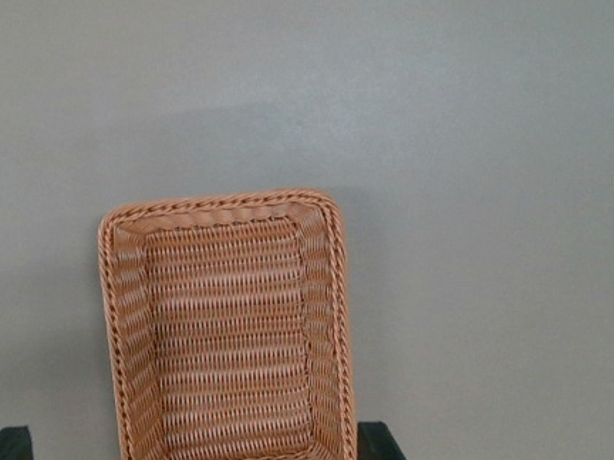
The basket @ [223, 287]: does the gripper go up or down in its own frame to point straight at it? down
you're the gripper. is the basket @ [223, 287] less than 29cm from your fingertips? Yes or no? no
